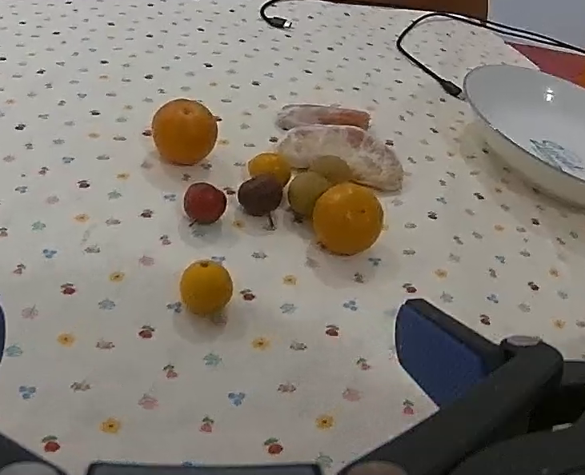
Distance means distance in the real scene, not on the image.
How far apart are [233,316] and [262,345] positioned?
2.2 centimetres

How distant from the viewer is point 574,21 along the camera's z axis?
1.208 m

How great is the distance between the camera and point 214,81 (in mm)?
476

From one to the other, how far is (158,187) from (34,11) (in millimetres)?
320

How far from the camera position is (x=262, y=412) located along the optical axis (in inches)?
9.85

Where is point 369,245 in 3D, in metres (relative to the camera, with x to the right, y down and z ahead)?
(0.043, 0.005, 0.333)

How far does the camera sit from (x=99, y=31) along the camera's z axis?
51.8 cm

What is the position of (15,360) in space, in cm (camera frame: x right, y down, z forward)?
(-12.0, 5.7, 23.9)

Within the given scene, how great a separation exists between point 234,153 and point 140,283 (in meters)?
0.138

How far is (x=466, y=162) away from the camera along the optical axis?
451mm

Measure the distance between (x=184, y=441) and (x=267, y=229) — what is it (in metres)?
0.146

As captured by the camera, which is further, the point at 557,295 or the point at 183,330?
the point at 557,295

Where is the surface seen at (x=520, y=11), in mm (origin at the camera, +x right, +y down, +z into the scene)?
(610, -560, 1388)

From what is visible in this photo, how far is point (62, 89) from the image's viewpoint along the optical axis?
1.385ft

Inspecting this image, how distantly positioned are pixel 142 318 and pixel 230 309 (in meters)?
0.044

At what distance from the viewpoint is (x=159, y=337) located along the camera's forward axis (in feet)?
0.885

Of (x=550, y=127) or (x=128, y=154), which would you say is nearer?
(x=128, y=154)

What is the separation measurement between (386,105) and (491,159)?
0.100 meters

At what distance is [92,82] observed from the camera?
1.443 feet

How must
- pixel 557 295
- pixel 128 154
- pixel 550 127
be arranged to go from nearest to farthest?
1. pixel 557 295
2. pixel 128 154
3. pixel 550 127

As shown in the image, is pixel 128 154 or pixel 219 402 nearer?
pixel 219 402

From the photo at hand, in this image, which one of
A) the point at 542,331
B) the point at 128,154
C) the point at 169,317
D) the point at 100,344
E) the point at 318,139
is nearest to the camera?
the point at 100,344

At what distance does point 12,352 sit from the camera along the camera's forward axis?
9.51 inches
